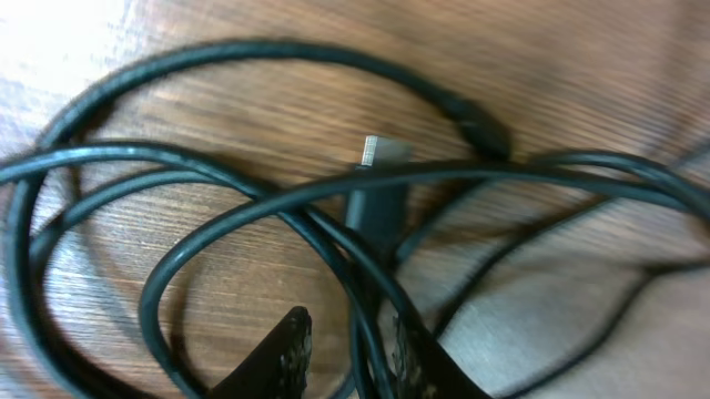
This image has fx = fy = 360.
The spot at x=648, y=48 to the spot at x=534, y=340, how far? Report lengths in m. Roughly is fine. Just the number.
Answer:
0.13
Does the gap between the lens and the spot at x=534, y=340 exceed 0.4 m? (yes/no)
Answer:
no
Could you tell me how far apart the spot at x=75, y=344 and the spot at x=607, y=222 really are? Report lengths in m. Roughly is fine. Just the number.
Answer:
0.21
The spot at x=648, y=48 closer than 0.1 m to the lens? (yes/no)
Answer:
no
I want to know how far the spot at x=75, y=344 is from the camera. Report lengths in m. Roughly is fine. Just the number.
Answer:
0.12
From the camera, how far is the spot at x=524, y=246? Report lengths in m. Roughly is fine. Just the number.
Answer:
0.15
